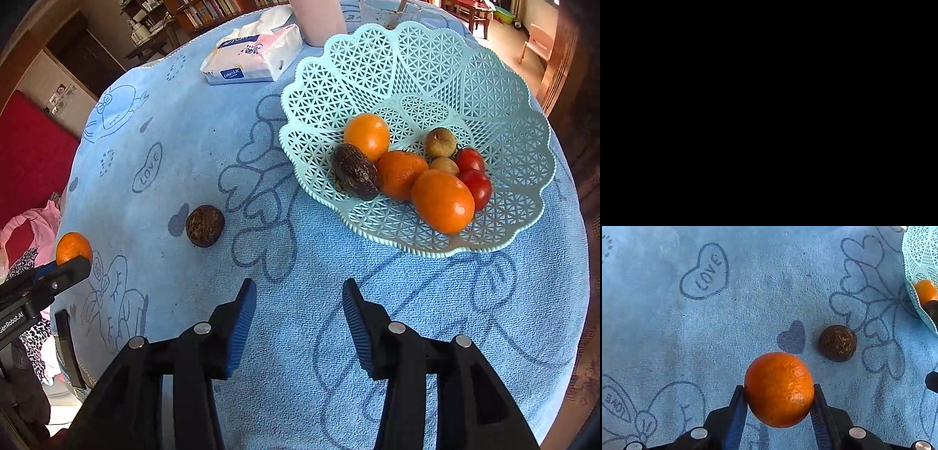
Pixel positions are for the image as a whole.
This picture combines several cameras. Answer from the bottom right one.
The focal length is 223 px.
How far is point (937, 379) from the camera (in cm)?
17.0
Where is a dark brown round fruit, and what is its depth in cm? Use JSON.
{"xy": [837, 343], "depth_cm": 21.8}
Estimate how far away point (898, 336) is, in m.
0.250
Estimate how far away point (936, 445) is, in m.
0.204
